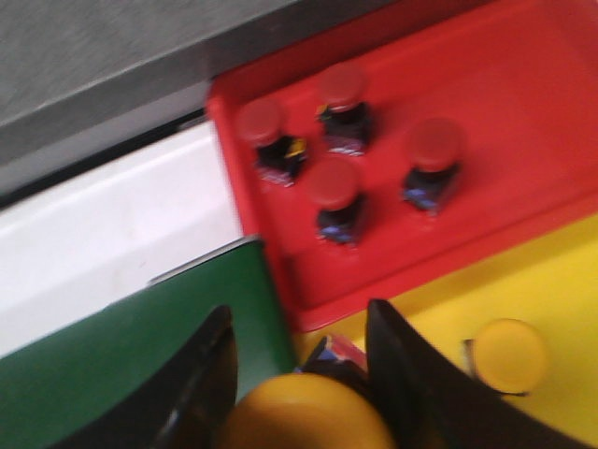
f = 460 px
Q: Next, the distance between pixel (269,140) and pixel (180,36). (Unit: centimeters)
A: That's roughly 12 cm.
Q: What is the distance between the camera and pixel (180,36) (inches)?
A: Around 14 in.
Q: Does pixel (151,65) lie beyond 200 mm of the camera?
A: Yes.
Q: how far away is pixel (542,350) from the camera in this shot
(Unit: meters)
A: About 0.24 m from the camera.
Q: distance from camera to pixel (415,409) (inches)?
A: That's 3 in.
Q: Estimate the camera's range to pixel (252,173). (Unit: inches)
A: Depth: 16 in.
